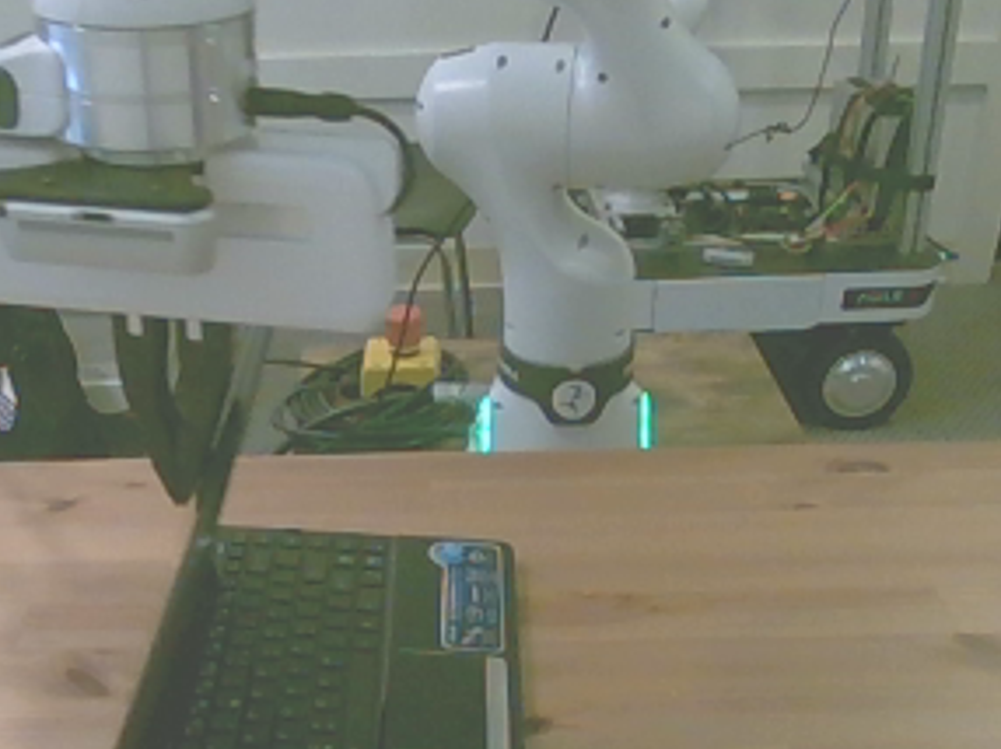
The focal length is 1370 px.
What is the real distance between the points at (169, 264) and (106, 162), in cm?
5.0
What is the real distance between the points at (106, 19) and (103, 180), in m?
0.07
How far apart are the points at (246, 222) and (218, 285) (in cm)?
3.0
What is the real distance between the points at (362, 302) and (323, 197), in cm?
4.6
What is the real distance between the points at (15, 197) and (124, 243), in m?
0.05
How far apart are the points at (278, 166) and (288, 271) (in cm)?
4.4
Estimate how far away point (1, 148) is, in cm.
55.8
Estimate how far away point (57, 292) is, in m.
0.60
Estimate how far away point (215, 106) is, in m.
0.53
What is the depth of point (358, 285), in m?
0.56
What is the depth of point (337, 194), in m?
0.55
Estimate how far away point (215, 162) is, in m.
0.55
